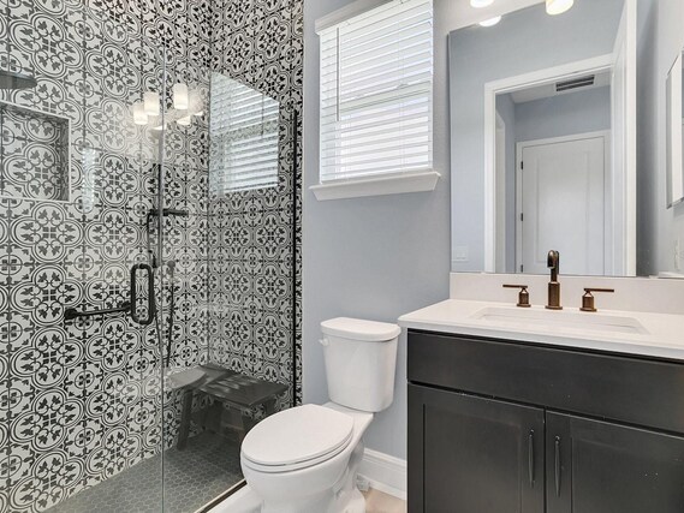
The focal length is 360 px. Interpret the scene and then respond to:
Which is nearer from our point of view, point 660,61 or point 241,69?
point 660,61

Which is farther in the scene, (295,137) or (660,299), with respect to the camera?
(295,137)

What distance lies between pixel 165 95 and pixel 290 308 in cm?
129

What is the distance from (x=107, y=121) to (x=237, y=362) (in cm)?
137

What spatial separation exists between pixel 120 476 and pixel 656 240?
2456mm

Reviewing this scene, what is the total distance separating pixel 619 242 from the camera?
4.44 feet

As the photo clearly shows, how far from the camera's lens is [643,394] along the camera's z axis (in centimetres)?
89

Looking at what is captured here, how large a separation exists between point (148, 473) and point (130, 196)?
1.32 m

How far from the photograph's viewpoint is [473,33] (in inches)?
62.6

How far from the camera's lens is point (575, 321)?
1.26 metres

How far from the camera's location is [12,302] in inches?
58.7

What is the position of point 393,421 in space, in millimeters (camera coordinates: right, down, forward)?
(249, 796, 1759)

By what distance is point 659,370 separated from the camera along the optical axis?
878 millimetres

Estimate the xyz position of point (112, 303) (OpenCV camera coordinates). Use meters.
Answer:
(-1.12, 0.23, 1.78)

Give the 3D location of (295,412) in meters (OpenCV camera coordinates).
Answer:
(-0.19, 0.65, 1.50)

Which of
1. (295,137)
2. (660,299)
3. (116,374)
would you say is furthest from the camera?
(295,137)

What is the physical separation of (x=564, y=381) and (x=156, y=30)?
2.69 metres

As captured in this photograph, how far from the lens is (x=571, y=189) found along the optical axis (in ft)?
4.69

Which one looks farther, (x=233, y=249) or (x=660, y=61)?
(x=233, y=249)

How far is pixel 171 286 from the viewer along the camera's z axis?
1.86 m

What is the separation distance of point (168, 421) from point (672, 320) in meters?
2.08

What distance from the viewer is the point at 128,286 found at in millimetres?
1799

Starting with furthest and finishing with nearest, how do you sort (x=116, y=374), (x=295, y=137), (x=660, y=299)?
(x=295, y=137) → (x=116, y=374) → (x=660, y=299)
